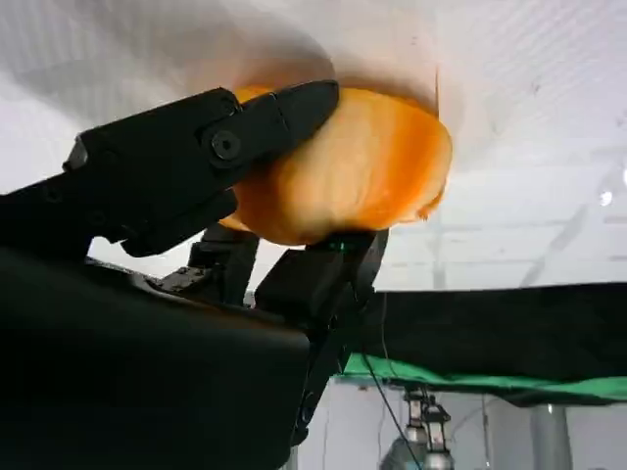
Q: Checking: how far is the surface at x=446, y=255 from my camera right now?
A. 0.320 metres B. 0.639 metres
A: A
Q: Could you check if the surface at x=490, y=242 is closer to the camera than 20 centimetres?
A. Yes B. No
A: B
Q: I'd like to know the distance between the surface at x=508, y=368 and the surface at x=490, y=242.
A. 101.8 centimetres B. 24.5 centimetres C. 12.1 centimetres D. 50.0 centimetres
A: D
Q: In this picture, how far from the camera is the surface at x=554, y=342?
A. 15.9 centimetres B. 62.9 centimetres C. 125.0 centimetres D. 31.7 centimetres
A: B
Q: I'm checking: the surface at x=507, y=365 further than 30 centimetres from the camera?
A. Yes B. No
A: A
